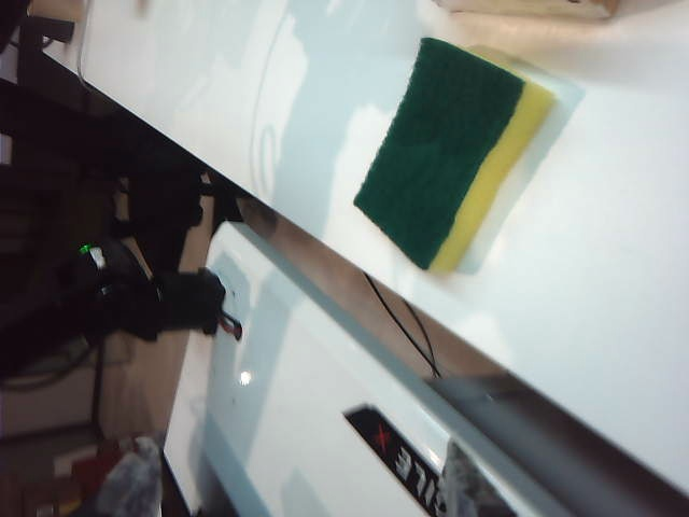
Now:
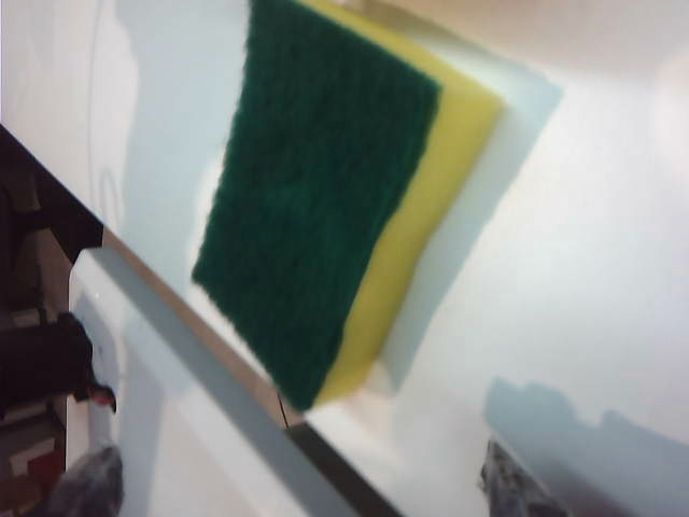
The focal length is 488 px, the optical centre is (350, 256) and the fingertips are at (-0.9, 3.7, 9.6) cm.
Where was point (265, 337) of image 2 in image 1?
[403, 230]
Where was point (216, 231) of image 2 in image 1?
[375, 172]
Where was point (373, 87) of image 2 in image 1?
[488, 83]
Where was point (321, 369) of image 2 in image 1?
[439, 240]
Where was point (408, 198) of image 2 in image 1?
[501, 140]
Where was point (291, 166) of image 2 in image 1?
[432, 129]
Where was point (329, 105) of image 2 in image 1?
[462, 93]
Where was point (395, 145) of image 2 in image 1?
[498, 110]
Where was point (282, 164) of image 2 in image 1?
[426, 128]
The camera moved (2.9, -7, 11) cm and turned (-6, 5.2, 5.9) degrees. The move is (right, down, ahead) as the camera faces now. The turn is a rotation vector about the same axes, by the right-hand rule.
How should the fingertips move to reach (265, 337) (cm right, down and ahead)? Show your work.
In image 1: (403, 230)
Lens distortion: small
Corrected for the turn = (403, 230) rotated by (6, -5.2, -5.9) degrees = (353, 176)
Disparity in y = 176 - 337 = -161 px
Pixels from centre = 176 - 256 = -80 px
Depth = (focal length * move down - pixels from centre * move ahead) / disparity = (488 * (-7) - (-80) * 11) / (-161) = (-3416 - (-880)) / (-161) = -2536 / (-161) = 15.8 cm
Right of the camera = (x - centre x) * depth / focal length = (265 - 350) * 15.8 / 488 = -2.8 cm
Down from the camera = (y - centre y) * depth / focal length = (337 - 256) * 15.8 / 488 = 2.6 cm
From the fingertips = (right, down, depth) - fingertips = (-2.8, 2.6, 15.8) - (-0.9, 3.7, 9.6) = (-1.9, -1.1, 6.2) cm
If I closed now, would that point be between the fingertips? no
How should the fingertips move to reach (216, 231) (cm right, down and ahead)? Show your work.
In image 1: (375, 172)
Lens distortion: small
Corrected for the turn = (375, 172) rotated by (6, -5.2, -5.9) degrees = (319, 118)
Disparity in y = 118 - 231 = -113 px
Pixels from centre = 118 - 256 = -138 px
Depth = (focal length * move down - pixels from centre * move ahead) / disparity = (488 * (-7) - (-138) * 11) / (-113) = (-3416 - (-1518)) / (-113) = -1898 / (-113) = 16.8 cm
Right of the camera = (x - centre x) * depth / focal length = (216 - 350) * 16.8 / 488 = -4.6 cm
Down from the camera = (y - centre y) * depth / focal length = (231 - 256) * 16.8 / 488 = -0.9 cm
From the fingertips = (right, down, depth) - fingertips = (-4.6, -0.9, 16.8) - (-0.9, 3.7, 9.6) = (-3.7, -4.6, 7.2) cm
If I closed now, would that point be between the fingertips? no
